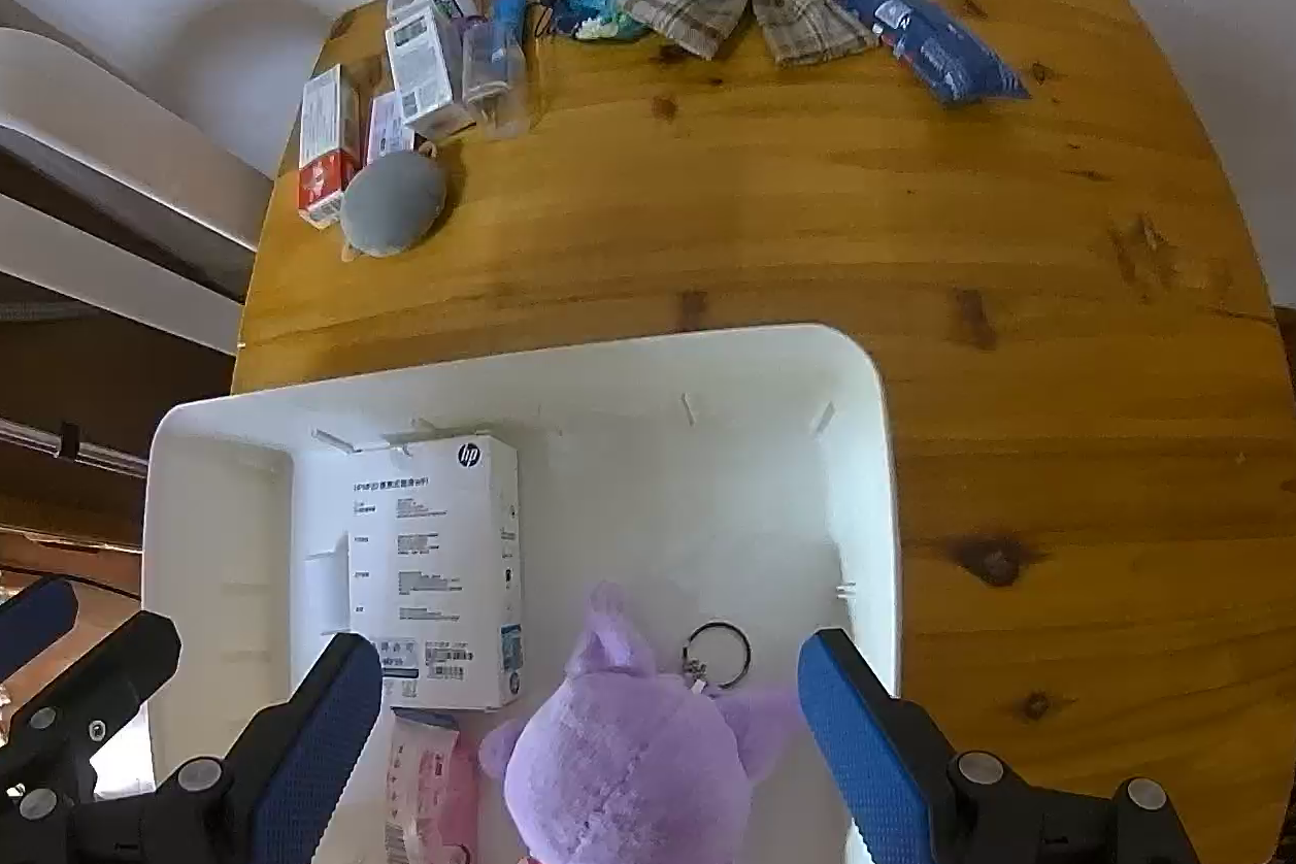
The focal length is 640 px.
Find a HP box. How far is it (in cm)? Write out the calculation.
Pixel: (433, 567)
Endpoints: (431, 441), (438, 707)
Size in pixels = sqrt((438 - 431)^2 + (707 - 441)^2) = 266 px
Actual size ≈ 11.1 cm
Distance = focal length * actual size / size in pixels = 640 * 11.1 / 266 = 26.7 cm
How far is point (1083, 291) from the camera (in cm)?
23.4
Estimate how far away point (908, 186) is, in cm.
26.6
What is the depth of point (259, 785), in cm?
6.7
